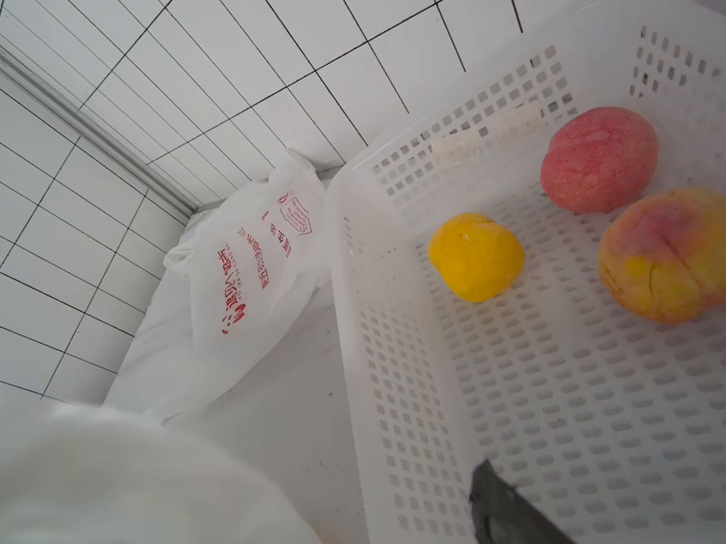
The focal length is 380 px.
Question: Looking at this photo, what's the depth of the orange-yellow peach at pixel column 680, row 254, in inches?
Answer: About 10.0 in.

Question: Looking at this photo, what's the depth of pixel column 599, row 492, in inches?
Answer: About 10.6 in.

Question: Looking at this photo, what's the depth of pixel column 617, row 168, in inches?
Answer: About 12.1 in.

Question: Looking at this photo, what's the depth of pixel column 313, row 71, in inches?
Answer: About 18.9 in.

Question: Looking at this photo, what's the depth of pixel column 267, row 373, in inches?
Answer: About 18.3 in.

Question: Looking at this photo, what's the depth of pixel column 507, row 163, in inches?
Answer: About 15.4 in.

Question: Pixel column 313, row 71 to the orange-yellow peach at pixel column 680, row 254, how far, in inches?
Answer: My estimate is 15.6 in.

